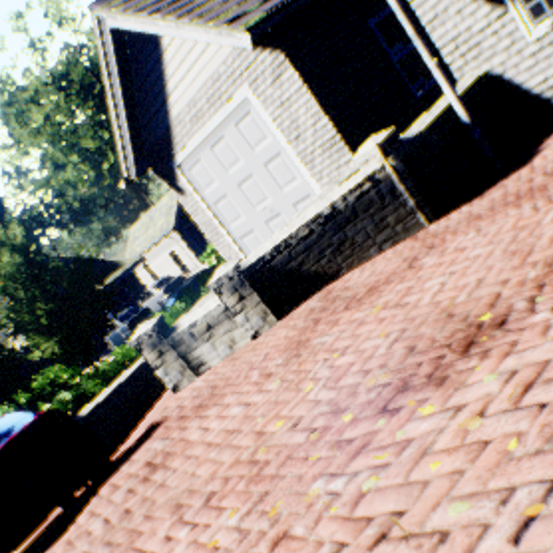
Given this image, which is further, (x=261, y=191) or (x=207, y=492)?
(x=261, y=191)

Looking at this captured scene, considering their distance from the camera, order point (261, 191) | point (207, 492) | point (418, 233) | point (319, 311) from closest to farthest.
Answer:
1. point (207, 492)
2. point (319, 311)
3. point (418, 233)
4. point (261, 191)

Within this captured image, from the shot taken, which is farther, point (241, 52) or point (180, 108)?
point (180, 108)

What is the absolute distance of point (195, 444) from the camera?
5696 mm

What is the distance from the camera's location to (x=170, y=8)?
11215mm

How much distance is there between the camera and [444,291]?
5.14 meters

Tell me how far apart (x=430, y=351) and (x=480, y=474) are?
1.55 m

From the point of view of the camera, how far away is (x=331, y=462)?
144 inches

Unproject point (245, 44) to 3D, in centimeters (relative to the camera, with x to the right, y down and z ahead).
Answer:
(-47, -334, 993)

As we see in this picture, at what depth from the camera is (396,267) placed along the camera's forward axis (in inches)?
258

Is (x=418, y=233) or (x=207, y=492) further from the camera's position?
(x=418, y=233)

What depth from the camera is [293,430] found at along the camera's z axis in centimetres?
446

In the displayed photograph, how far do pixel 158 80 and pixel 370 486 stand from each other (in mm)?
11265

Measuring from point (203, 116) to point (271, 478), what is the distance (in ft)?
32.2

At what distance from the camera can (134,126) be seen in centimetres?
1407

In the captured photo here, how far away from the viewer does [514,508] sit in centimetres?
245

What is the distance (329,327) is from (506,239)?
1734 millimetres

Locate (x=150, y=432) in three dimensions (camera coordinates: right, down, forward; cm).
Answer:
(-149, 186, 727)

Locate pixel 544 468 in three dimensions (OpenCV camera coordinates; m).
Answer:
(1.09, 0.80, 2.56)

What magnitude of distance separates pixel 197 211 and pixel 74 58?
21865 mm

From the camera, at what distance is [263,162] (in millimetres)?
12473

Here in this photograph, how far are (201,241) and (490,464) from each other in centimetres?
4675

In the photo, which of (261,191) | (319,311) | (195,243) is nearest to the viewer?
(319,311)
